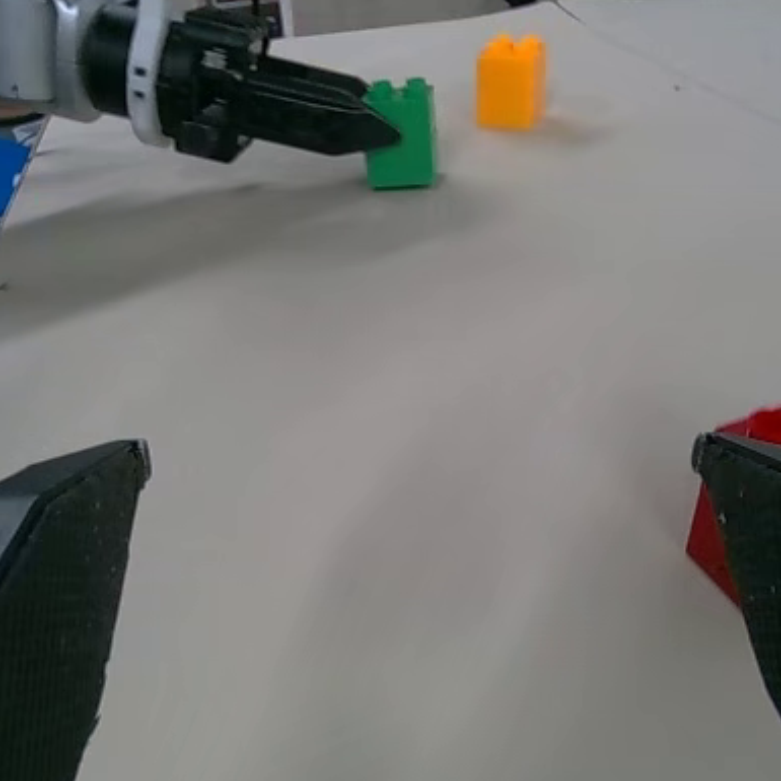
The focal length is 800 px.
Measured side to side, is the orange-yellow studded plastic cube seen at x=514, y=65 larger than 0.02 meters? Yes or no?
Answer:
Yes
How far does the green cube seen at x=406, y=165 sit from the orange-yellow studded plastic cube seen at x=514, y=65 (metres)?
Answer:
0.106
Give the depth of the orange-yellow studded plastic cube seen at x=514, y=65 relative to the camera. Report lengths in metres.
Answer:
0.420
